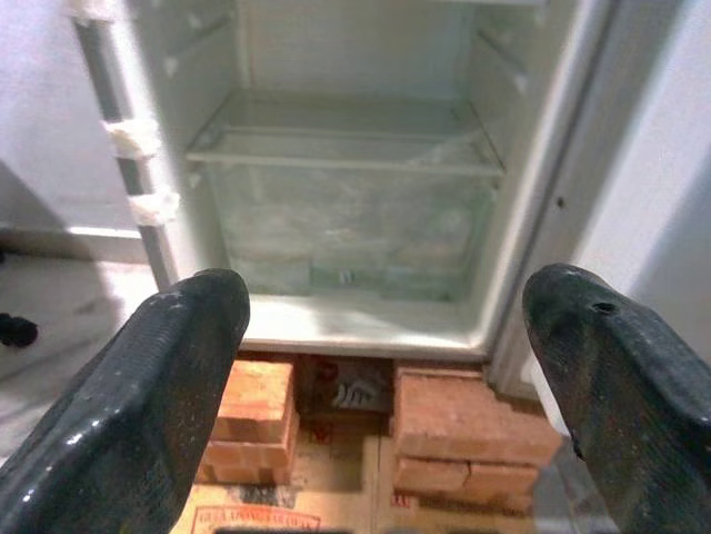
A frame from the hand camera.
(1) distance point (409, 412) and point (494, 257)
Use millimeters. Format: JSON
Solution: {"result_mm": 227}
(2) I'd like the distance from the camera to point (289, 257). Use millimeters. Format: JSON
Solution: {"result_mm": 633}
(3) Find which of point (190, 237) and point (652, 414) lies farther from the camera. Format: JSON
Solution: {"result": "point (190, 237)"}
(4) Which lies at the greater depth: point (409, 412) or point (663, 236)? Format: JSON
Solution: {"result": "point (409, 412)"}
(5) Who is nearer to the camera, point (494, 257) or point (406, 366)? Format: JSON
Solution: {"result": "point (494, 257)"}
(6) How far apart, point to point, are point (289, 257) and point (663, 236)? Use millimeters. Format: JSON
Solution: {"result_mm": 445}
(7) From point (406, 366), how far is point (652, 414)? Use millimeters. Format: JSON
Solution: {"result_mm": 588}
